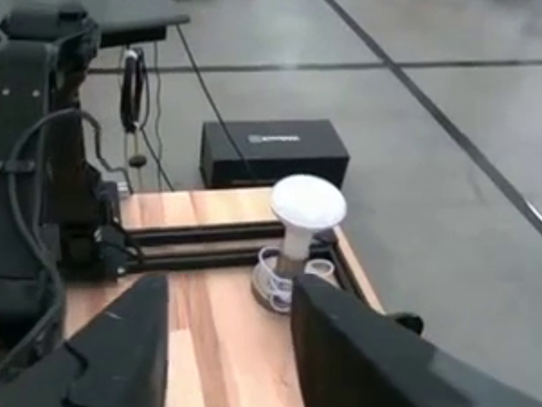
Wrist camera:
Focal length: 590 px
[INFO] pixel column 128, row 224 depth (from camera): 2.9 feet.
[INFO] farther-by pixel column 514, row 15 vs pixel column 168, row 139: 6.0 feet.
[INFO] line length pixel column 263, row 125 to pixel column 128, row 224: 5.2 feet.
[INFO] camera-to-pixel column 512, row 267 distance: 7.7 feet.
